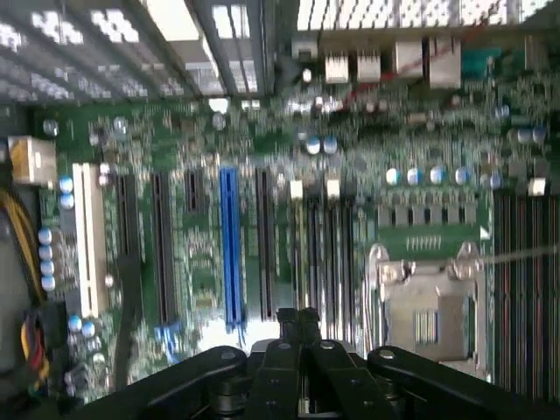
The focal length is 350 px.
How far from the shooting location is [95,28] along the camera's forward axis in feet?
0.388

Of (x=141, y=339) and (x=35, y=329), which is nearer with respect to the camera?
(x=35, y=329)

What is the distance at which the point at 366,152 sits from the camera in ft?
0.681

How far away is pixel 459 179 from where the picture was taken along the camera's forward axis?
0.201 m

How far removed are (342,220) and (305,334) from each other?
9.5 cm

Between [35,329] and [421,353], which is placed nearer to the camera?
[35,329]

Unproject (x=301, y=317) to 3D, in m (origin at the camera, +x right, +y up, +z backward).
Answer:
(0.009, -0.043, -0.143)

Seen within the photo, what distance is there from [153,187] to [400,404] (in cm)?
16.6

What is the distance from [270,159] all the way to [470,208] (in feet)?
0.402

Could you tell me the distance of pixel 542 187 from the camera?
19.1 centimetres

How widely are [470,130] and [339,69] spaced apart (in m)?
0.090

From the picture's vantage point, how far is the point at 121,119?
20.4 centimetres

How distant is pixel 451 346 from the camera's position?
0.690ft

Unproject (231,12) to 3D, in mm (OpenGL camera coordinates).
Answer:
(-16, 66, -112)

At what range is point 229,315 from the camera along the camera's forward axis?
202 mm

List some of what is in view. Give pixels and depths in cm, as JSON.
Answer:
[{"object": "open CPU socket", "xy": [430, 318], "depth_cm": 20.9}]

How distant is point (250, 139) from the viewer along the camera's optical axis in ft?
0.678
